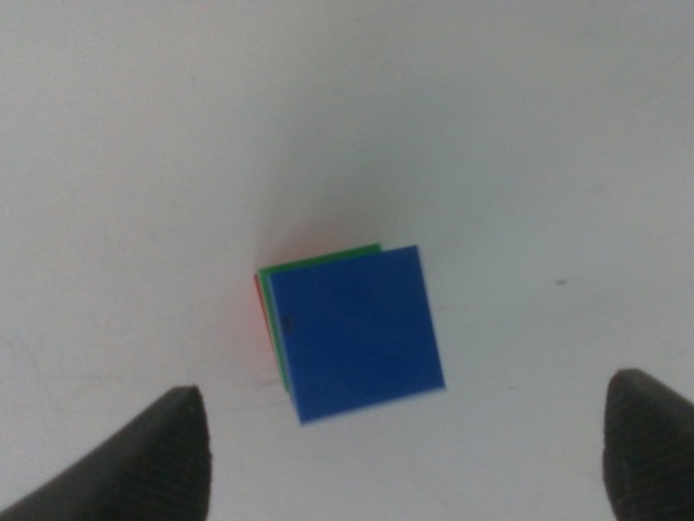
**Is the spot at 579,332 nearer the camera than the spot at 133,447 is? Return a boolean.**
false

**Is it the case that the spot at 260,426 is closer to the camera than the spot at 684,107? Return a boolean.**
true

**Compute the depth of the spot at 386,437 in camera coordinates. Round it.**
around 0.35 meters

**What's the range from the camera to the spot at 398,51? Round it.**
around 0.37 meters

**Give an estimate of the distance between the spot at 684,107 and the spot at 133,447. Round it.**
around 0.40 meters

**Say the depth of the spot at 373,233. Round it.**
around 0.35 meters

